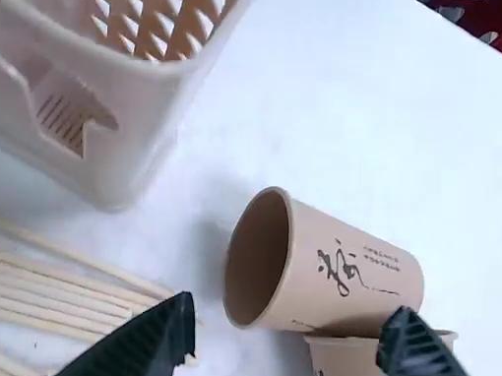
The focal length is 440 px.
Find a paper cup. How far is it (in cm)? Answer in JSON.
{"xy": [305, 272], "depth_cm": 19.0}
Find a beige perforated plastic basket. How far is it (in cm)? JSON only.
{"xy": [80, 94], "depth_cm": 26.9}
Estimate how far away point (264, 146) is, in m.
0.290
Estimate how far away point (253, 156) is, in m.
0.285
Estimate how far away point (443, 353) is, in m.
0.102
